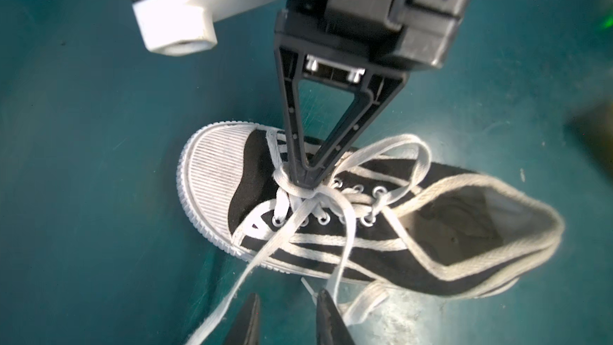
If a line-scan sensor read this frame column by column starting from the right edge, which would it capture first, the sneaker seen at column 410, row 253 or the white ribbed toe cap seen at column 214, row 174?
The sneaker
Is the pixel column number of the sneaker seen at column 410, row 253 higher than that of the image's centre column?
Yes
